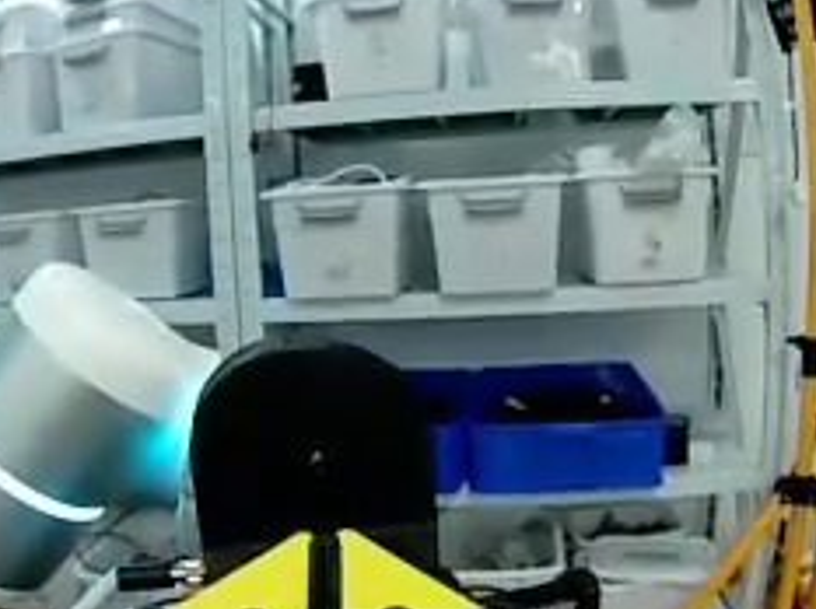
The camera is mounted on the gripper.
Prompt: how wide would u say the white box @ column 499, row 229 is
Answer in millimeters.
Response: About 241 millimeters

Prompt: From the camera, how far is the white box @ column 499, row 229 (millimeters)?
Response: About 1404 millimeters

